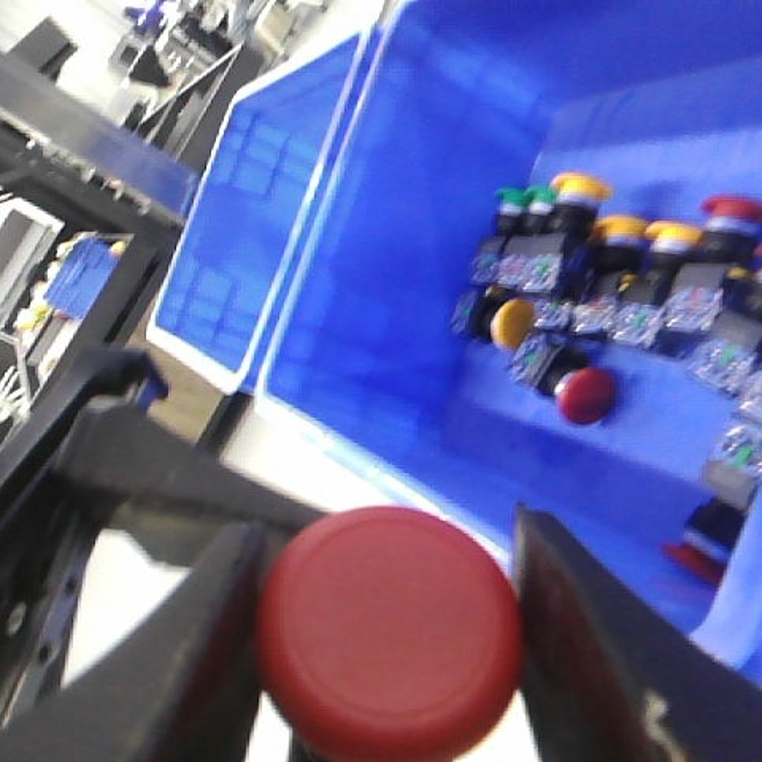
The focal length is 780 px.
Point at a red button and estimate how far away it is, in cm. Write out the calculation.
Pixel: (388, 627)
Endpoints: (257, 635), (519, 635)
Span in pixels = 519 − 257 = 262 px
Physical span ≈ 3.2 cm
Distance = focal length × physical span / span in pixels = 780 × 3.2 / 262 = 9.5 cm
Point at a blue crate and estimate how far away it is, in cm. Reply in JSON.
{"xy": [215, 318], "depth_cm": 97.1}
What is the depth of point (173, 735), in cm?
6.9
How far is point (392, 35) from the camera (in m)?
0.58
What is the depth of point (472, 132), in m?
0.62
